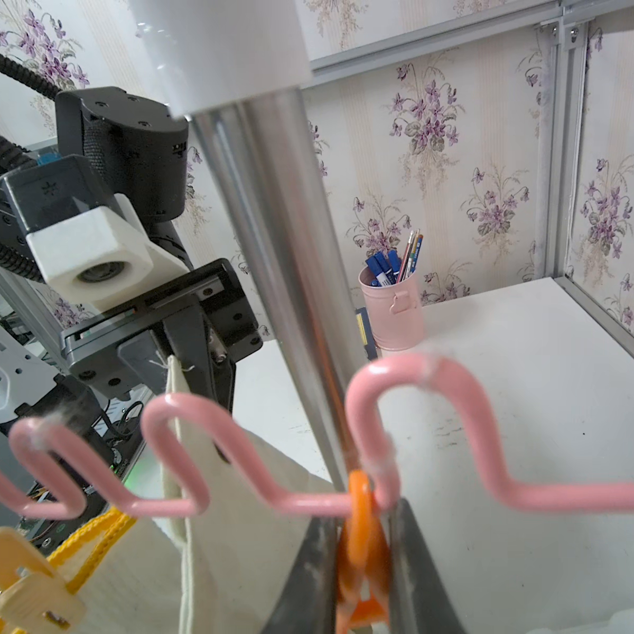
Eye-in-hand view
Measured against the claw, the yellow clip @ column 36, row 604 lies left.
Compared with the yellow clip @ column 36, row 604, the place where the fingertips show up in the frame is higher.
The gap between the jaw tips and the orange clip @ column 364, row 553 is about 2.3 centimeters.
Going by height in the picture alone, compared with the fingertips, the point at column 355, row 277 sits higher.
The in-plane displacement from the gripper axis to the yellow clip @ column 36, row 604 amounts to 13.8 centimeters left and 8.2 centimeters down.
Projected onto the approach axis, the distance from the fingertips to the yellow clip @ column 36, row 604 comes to 2.0 centimeters.
